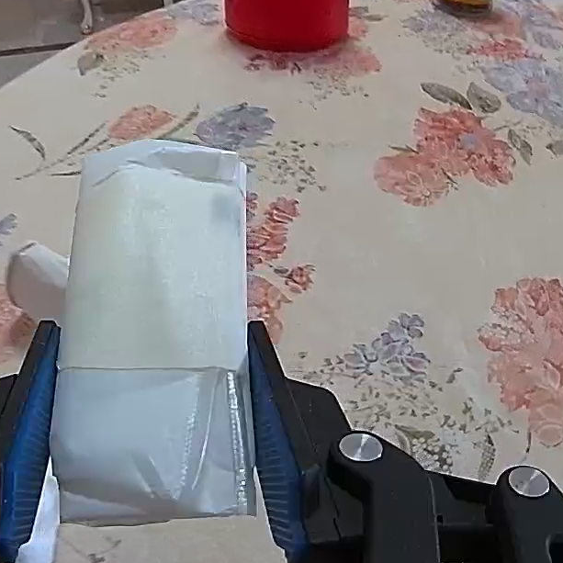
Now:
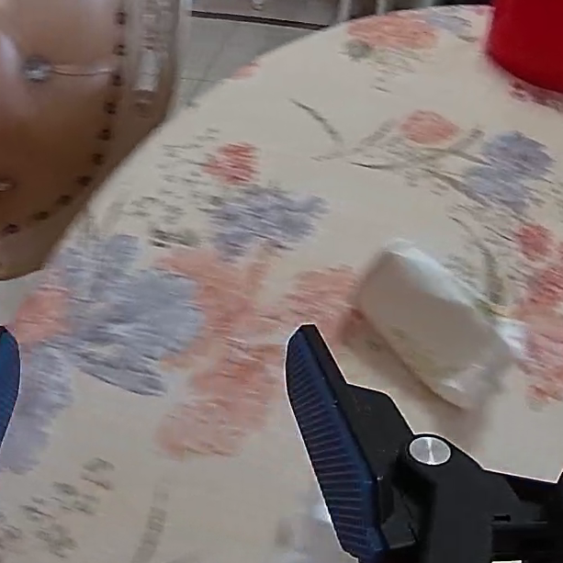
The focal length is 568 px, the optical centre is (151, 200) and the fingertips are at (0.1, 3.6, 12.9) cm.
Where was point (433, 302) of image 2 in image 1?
[45, 291]
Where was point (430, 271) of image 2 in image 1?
[46, 264]
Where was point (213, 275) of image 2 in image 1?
out of view
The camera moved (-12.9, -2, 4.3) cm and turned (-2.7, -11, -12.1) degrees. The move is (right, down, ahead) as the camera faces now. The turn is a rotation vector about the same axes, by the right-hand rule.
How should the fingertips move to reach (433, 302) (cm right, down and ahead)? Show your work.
Same point in image 1: (45, 291)
Lens distortion: too large to triangulate
Estimated depth ~ 23.1 cm
Right of the camera ~ 12.7 cm
Down from the camera ~ 4.6 cm
From the fingertips = (right, down, depth) - fingertips = (12.7, 4.6, 23.1) - (0.1, 3.6, 12.9) = (12.6, 1.0, 10.2) cm
Between the fingers? no
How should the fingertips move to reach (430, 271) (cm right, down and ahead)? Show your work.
Same point in image 1: (46, 264)
Lens distortion: too large to triangulate
Estimated depth ~ 23.7 cm
Right of the camera ~ 12.8 cm
Down from the camera ~ 3.2 cm
From the fingertips = (right, down, depth) - fingertips = (12.8, 3.2, 23.7) - (0.1, 3.6, 12.9) = (12.7, -0.4, 10.8) cm
Between the fingers? no
